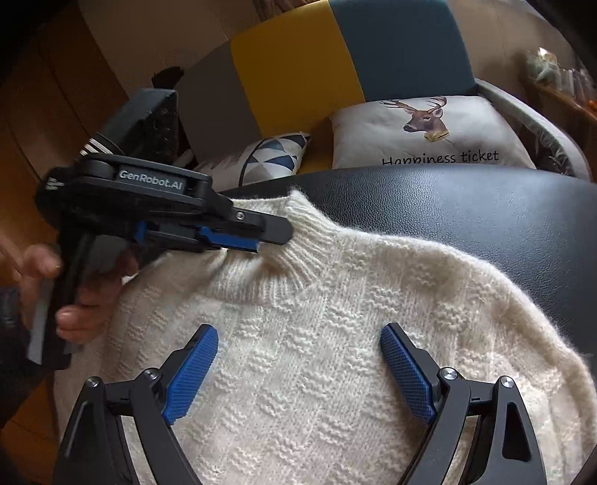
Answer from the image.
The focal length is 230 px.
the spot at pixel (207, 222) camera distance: 119 mm.
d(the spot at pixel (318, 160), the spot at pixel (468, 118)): 461 mm.
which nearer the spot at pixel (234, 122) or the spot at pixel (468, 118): The spot at pixel (468, 118).
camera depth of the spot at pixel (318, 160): 660 mm.
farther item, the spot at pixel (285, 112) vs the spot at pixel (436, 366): The spot at pixel (285, 112).
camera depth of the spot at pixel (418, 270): 122 mm.
